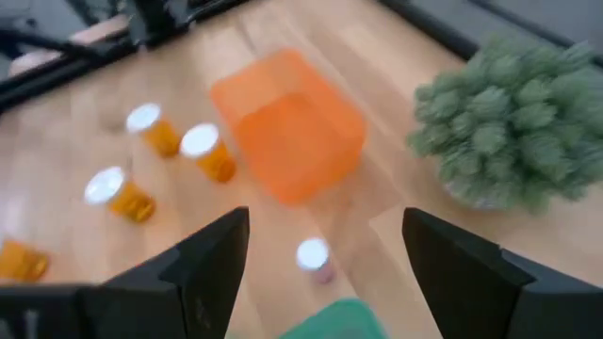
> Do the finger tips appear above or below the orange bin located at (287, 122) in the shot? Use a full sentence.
In the shot, the finger tips are below the orange bin located at (287, 122).
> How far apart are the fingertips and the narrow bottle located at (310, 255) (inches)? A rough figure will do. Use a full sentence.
The narrow bottle located at (310, 255) sits 6 inches from the gripper's fingertips.
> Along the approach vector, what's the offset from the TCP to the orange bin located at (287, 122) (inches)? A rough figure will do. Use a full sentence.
Along where the gripper points, the separation between its tips and the orange bin located at (287, 122) is 13 inches.
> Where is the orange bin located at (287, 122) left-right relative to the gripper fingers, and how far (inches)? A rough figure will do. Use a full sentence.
Measured left/right from the fingertips, the orange bin located at (287, 122) sits 1 inch to the left.
